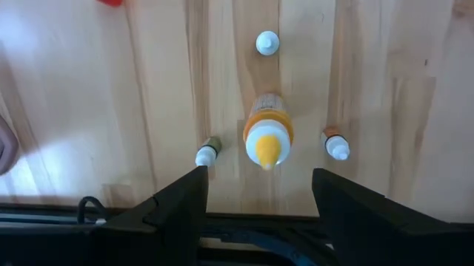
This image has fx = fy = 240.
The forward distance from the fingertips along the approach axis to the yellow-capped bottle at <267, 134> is 4 cm.
